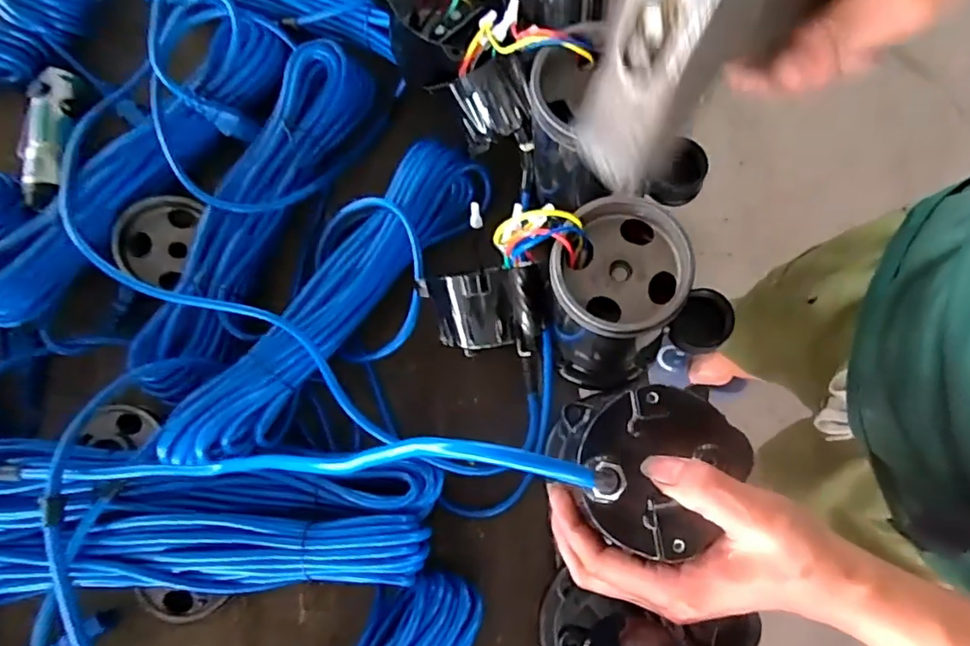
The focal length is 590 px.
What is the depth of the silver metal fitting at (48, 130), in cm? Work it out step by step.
Edge pixels: (58, 68), (29, 207)
Physical span ≈ 13.3 cm
Apparent span = √((58 - 29)² + (207 - 68)²) = 142 px
Depth = focal length × physical span / apparent span = 590 × 13.3 / 142 = 55.3 cm
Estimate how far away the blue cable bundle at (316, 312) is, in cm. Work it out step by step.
Edge pixels: (462, 155), (184, 463)
Physical span ≈ 35.0 cm
Apparent span = √((462 - 184)² + (463 - 155)²) = 415 px
Depth = focal length × physical span / apparent span = 590 × 35.0 / 415 = 49.8 cm
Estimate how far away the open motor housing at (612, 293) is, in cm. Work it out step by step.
Edge pixels: (611, 196), (611, 388)
Physical span ≈ 14.5 cm
Apparent span = 388 - 196 = 192 px
Depth = focal length × physical span / apparent span = 590 × 14.5 / 192 = 44.6 cm
